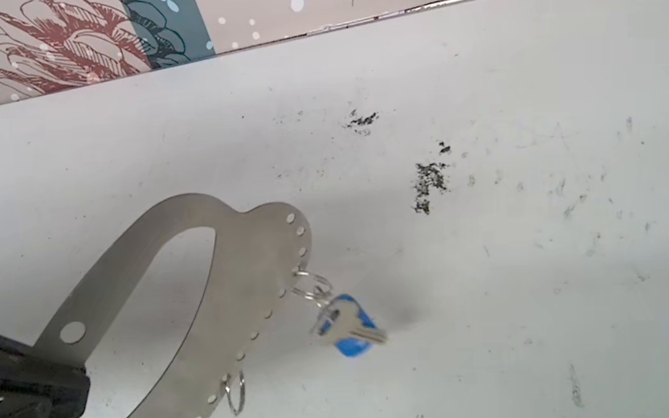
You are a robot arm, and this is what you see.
So how far away from us is the spot at (639,272) in this picture? 0.34m
distance camera the spot at (393,249) 0.39m
Give an estimate of the distance between the spot at (617,260) and the spot at (393,249). 0.14m
From the camera's point of view, is the spot at (161,111) or the spot at (601,45) farther away? the spot at (161,111)
